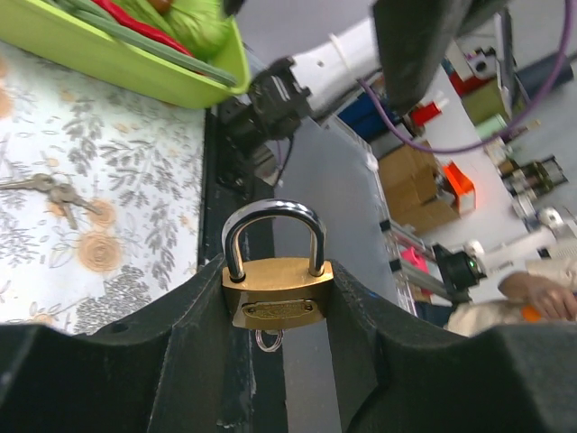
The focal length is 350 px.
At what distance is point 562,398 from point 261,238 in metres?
0.488

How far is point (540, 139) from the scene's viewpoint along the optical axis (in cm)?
215.3

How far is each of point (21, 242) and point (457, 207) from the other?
2237 millimetres

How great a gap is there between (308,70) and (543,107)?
240.8cm

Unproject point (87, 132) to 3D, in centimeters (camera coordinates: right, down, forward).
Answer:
(-21.0, -9.4, 37.8)

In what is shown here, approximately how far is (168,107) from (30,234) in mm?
261

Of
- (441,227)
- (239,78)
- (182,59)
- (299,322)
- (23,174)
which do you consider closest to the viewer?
(299,322)

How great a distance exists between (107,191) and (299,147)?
1.450ft

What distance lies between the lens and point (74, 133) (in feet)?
1.203

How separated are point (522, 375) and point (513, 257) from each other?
43.41 inches

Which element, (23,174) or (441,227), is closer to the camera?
(23,174)

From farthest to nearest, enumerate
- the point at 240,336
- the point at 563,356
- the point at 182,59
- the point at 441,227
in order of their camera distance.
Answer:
the point at 441,227, the point at 182,59, the point at 240,336, the point at 563,356

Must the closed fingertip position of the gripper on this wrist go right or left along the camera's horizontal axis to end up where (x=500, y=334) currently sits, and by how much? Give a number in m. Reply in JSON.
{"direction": "right", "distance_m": 0.022}

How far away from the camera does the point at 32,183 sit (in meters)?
0.313

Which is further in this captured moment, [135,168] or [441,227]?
[441,227]

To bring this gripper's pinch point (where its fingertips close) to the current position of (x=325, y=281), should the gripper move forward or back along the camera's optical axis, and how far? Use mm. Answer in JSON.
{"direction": "back", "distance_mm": 36}

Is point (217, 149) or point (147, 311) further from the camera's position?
point (217, 149)

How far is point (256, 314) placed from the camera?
119mm

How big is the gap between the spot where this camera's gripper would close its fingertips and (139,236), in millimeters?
267

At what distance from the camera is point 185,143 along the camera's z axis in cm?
48.3

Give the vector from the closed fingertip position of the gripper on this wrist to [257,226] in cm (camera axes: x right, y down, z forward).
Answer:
(-3.4, -0.8, 37.1)

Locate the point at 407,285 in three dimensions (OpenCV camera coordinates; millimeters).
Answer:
(302, 157, 844)

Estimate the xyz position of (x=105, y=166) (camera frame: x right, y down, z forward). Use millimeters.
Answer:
(-188, -57, 378)

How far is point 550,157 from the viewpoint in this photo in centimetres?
209.2

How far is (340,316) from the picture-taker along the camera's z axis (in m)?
0.083

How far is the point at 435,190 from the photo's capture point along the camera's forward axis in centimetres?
202.7

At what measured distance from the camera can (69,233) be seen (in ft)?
1.052
